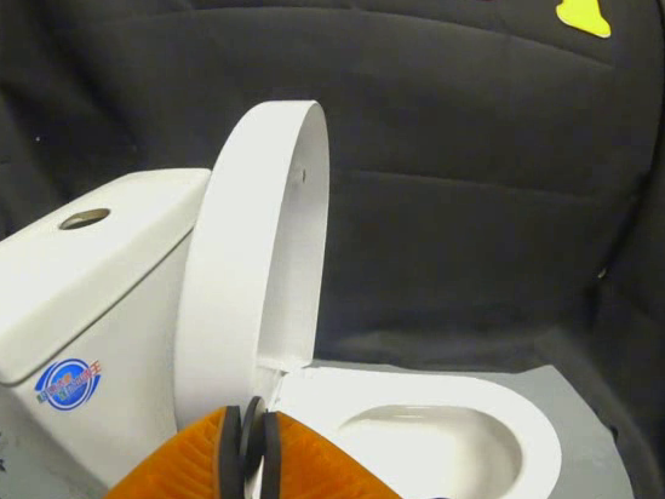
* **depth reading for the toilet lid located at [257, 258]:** 13.6 centimetres
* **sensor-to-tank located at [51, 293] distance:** 18.2 centimetres
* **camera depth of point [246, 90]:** 73.3 centimetres
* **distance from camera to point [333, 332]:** 103.4 centimetres
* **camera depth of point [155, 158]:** 80.9 centimetres
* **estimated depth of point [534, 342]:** 105.7 centimetres
